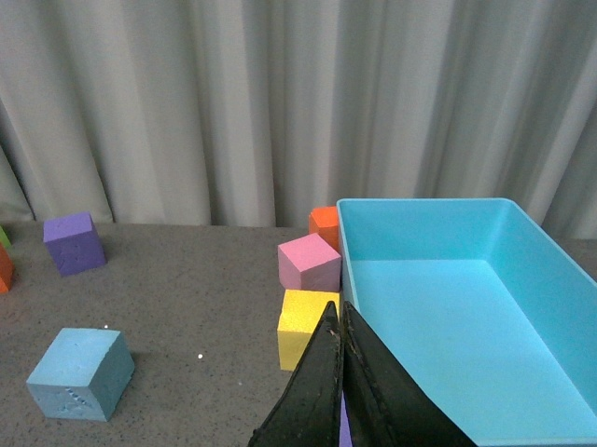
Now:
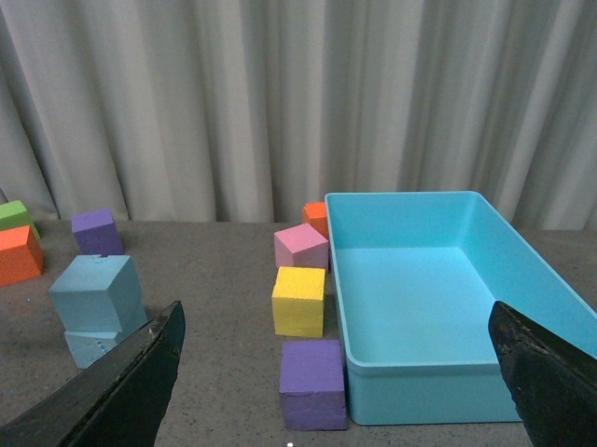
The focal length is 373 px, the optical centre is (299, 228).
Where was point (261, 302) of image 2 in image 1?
[263, 326]
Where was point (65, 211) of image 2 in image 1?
[41, 212]
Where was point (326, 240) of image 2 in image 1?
[337, 255]
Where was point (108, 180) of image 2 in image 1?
[89, 178]
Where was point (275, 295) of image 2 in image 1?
[282, 328]
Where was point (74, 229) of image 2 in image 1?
[46, 238]
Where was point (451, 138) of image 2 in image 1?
[477, 135]
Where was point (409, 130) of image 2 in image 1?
[431, 126]
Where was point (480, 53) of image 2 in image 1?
[520, 38]
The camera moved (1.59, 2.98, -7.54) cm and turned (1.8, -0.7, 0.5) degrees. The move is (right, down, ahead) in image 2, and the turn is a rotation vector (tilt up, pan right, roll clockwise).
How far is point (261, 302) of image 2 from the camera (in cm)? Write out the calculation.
In image 1: (263, 326)
Lens distortion: small
With the camera's turn undone = (263, 326) rotated by (-1.8, 0.7, -0.5) degrees = (268, 339)
Shift in y = 339 − 302 = 37 px
Pixels from centre = 339 − 228 = 111 px
Depth = (focal length × move down − pixels from centre × move ahead) ÷ shift = (373 × 2.98 − 111 × (-7.54)) ÷ 37 = (1111.54 − (-836.94)) ÷ 37 = 1948.48 ÷ 37 = 52.7 cm
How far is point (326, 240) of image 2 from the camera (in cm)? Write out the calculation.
In image 1: (337, 255)
Lens distortion: small
With the camera's turn undone = (337, 255) rotated by (-1.8, 0.7, -0.5) degrees = (342, 266)
Shift in y = 266 − 240 = 26 px
Pixels from centre = 266 − 228 = 38 px
Depth = (focal length × move down − pixels from centre × move ahead) ÷ shift = (373 × 2.98 − 38 × (-7.54)) ÷ 26 = (1111.54 − (-286.52)) ÷ 26 = 1398.06 ÷ 26 = 53.8 cm
